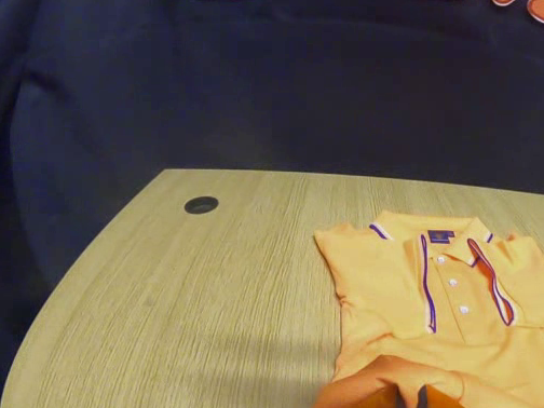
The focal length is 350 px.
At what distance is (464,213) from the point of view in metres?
0.492

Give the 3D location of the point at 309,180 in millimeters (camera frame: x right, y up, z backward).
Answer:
(66, 47, -625)

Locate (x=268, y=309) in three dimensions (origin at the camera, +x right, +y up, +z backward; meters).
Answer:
(-0.009, -0.123, -0.351)

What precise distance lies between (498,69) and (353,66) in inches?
9.25

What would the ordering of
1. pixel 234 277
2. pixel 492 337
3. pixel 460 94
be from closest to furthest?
pixel 492 337
pixel 234 277
pixel 460 94

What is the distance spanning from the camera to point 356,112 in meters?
0.559

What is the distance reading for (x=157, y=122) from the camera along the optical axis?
0.648 m

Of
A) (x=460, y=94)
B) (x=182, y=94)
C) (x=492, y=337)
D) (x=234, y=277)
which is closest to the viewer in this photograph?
(x=492, y=337)

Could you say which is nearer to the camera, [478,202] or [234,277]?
[234,277]

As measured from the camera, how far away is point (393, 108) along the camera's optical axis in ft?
1.759

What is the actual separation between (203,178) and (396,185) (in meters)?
0.365

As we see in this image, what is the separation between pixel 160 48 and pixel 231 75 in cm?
16.6

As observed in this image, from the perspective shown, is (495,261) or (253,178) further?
(253,178)

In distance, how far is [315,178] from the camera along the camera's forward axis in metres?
0.633

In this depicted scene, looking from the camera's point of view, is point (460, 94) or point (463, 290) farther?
point (460, 94)

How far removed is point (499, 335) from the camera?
0.262 metres

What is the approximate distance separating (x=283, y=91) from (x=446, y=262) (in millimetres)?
410

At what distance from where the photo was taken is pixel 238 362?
293 millimetres

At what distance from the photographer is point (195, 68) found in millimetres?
579

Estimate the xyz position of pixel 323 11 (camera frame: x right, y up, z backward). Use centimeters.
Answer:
(4.4, 34.8, -47.4)

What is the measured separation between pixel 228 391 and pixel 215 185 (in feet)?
1.420

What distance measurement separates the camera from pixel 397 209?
0.513 metres

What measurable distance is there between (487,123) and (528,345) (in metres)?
0.431
